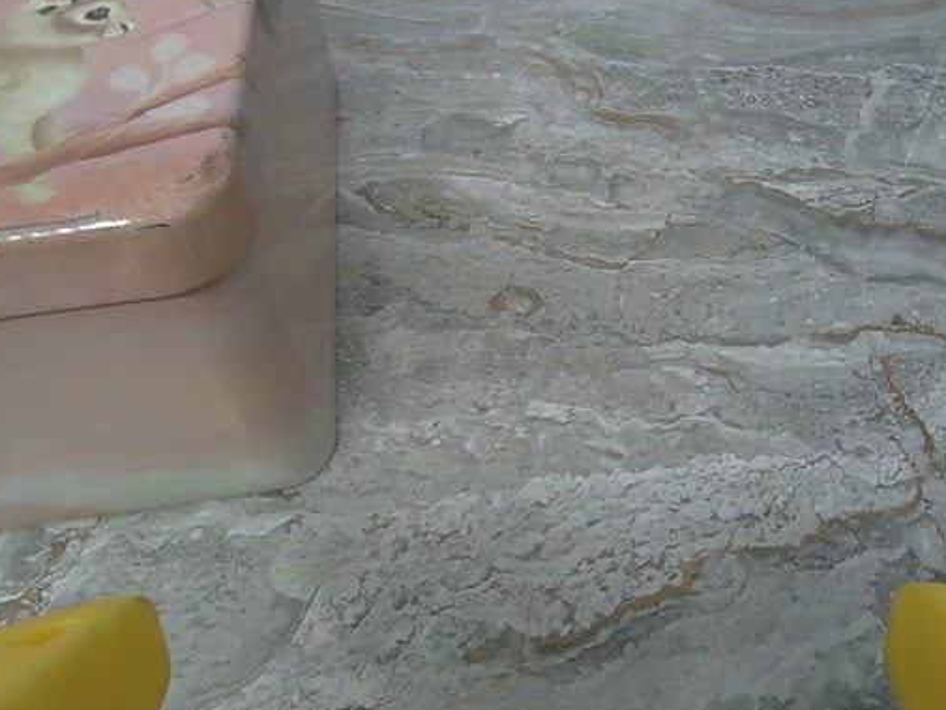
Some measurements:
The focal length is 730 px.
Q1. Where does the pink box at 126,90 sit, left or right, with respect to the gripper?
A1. Left

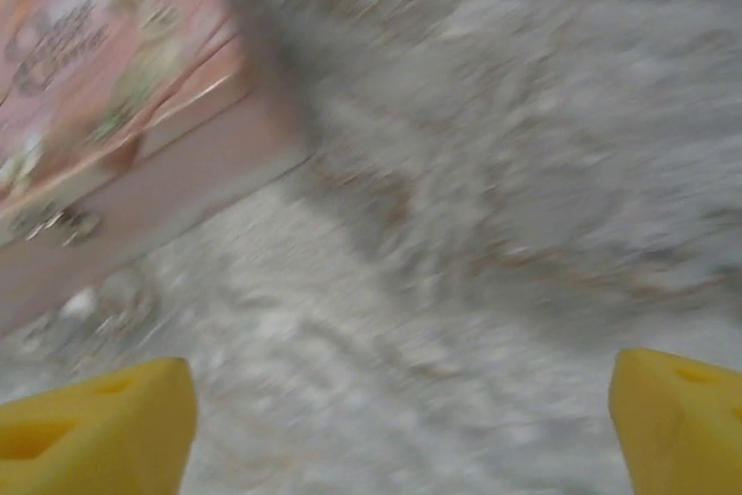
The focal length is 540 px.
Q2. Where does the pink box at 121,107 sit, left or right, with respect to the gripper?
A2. Left

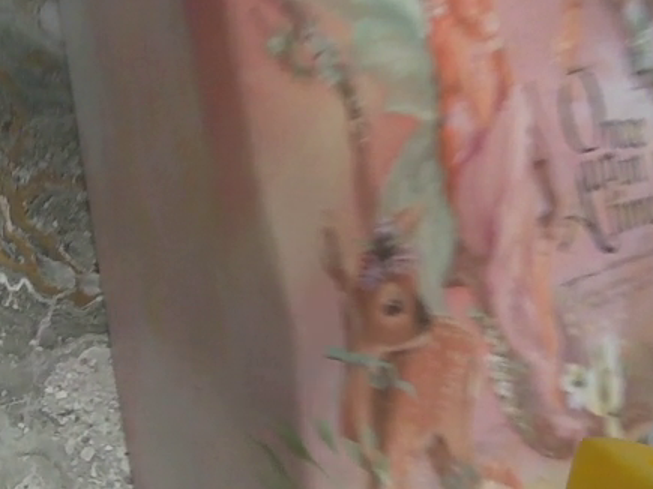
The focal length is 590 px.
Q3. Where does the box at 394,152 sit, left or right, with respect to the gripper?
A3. Right

